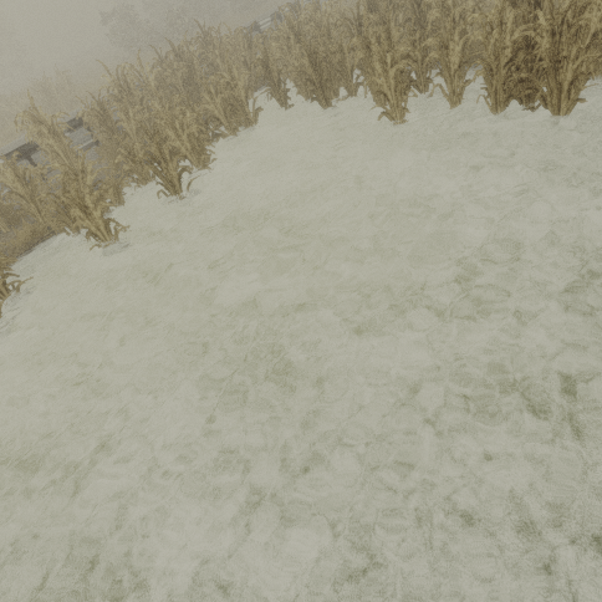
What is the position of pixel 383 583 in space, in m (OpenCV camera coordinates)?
(0.59, 2.01, 2.92)

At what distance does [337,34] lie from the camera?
37.2 ft

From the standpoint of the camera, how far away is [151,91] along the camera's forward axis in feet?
36.5

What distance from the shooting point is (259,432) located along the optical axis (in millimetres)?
4107

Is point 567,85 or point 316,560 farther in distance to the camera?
point 567,85

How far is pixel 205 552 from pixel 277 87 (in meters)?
10.1

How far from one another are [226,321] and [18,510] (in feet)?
9.83

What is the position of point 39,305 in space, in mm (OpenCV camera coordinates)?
(-4847, 67, 7390)

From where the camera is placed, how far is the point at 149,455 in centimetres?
428

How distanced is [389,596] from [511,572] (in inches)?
33.1

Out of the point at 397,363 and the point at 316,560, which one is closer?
the point at 316,560

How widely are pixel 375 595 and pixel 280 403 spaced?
1.86m

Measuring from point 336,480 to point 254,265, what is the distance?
3.69 meters

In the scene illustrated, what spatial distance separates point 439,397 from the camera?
3.82 meters

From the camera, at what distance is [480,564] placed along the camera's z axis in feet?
9.31

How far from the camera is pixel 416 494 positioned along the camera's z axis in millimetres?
3274

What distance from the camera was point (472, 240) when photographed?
202 inches

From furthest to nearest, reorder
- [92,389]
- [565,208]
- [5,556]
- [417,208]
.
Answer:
[417,208], [92,389], [565,208], [5,556]

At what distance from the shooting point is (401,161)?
278 inches

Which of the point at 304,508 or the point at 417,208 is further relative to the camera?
the point at 417,208

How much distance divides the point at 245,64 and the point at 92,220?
25.8ft

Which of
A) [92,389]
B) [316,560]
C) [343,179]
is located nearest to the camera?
[316,560]

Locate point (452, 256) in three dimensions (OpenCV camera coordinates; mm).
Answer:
(1937, -574, 5077)
